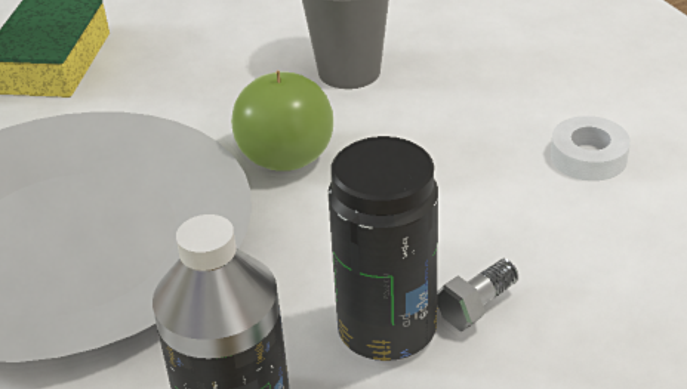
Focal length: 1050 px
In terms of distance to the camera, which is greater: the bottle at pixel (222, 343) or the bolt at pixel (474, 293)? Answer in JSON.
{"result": "bolt"}

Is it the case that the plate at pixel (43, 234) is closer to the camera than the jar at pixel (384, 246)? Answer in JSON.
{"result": false}

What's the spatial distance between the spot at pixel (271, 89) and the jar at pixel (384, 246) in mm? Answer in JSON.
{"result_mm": 234}

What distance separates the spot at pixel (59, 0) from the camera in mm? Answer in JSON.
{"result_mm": 992}

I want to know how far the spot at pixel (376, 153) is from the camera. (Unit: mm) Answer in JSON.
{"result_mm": 628}

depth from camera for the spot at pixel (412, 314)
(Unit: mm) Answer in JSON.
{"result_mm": 657}

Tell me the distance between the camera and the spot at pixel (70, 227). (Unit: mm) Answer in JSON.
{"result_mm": 800}

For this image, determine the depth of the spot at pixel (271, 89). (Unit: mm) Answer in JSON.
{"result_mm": 807}

